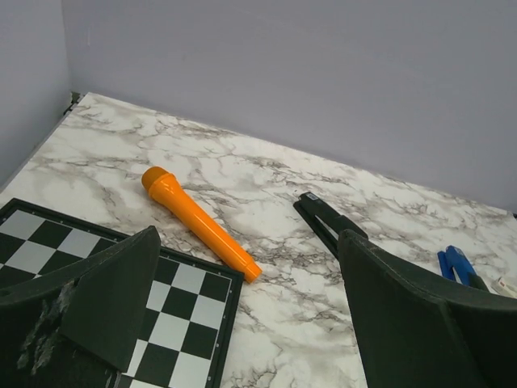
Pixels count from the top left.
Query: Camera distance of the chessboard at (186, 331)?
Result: About 0.36 meters
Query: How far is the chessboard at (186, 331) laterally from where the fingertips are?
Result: 0.08 meters left
